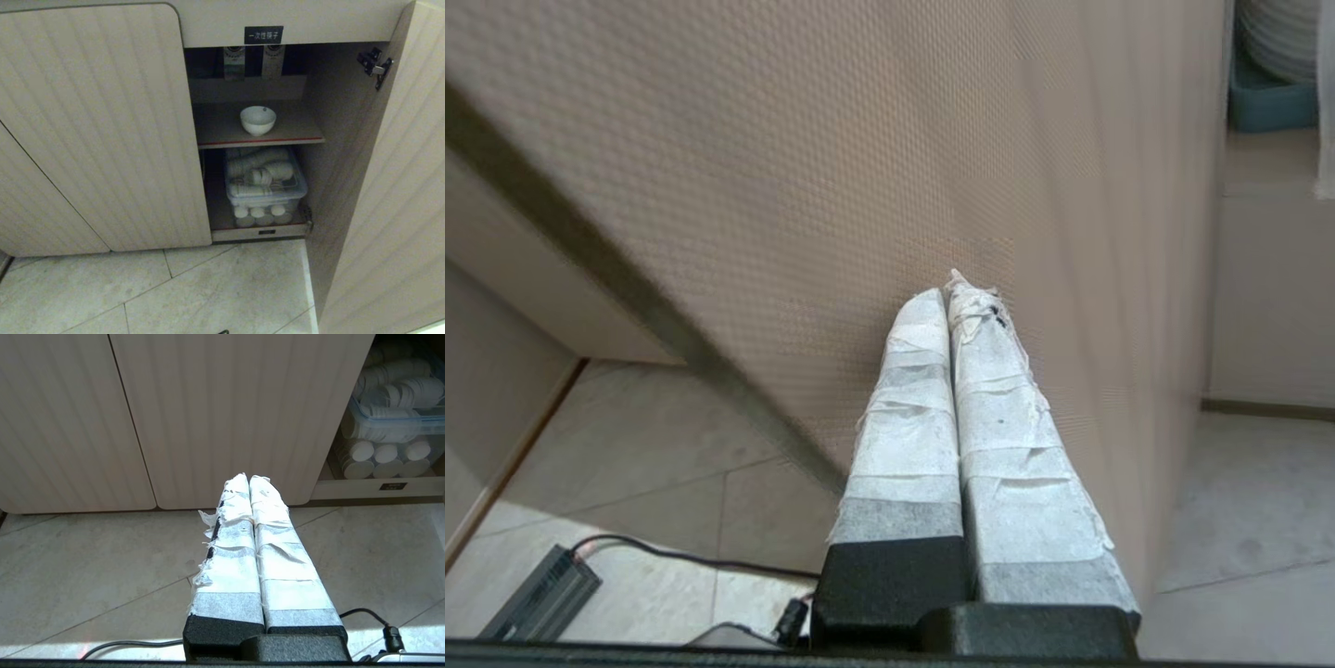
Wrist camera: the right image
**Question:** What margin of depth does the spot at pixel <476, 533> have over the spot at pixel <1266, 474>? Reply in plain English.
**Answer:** About 1.6 feet.

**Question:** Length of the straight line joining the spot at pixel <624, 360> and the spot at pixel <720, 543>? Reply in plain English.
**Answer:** About 1.7 feet apart.

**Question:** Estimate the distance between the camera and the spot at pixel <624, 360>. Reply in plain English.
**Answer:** Around 4.2 feet.

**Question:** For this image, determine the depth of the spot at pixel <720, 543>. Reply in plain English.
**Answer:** 3.3 feet or so.

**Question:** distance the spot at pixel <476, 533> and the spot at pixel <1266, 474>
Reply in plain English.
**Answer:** Around 4.7 feet.

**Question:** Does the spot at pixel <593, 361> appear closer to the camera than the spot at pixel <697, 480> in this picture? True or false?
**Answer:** false

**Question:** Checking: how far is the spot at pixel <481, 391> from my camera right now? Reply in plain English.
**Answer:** Depth: 4.1 feet.

